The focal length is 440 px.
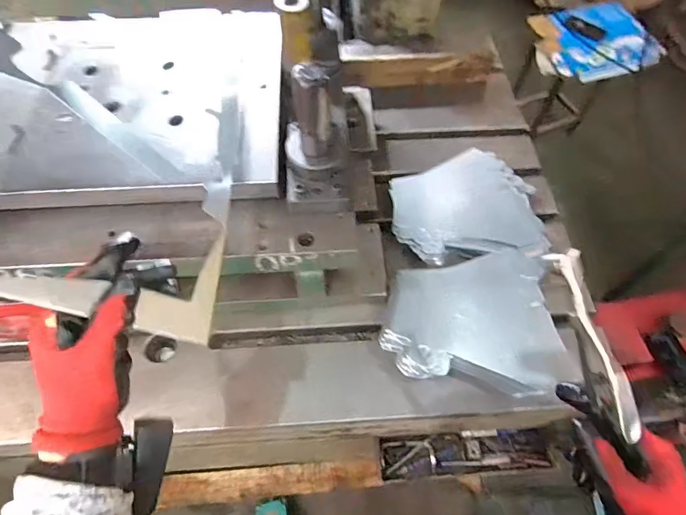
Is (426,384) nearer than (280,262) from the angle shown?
No

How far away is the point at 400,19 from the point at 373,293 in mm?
671

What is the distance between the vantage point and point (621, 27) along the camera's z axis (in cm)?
215.5

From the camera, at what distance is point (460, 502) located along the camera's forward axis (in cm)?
127.9

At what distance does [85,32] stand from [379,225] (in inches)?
20.84

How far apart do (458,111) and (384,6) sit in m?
0.281

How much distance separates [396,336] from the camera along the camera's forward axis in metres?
0.572

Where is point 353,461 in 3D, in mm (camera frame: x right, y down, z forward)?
(29, 572, 1241)

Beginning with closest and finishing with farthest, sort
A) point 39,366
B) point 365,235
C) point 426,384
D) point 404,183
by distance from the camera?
point 39,366 < point 426,384 < point 365,235 < point 404,183

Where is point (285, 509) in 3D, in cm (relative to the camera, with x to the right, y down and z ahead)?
(-15.2, 66.5, 116.8)

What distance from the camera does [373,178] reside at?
768 millimetres

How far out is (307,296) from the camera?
0.633m

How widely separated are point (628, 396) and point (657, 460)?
0.062 meters

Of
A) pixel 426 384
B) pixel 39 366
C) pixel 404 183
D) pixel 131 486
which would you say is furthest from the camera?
pixel 404 183

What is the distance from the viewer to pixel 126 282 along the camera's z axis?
0.349m

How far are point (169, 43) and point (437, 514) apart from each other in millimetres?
1317

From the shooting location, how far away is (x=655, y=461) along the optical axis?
1.160ft

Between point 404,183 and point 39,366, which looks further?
point 404,183

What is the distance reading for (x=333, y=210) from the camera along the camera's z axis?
540 millimetres

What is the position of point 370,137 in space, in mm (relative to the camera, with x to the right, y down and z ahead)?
(47, -206, 763)

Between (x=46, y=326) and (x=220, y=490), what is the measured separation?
42.18 inches

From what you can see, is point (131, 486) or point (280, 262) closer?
point (131, 486)

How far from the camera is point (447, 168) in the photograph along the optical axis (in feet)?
2.579
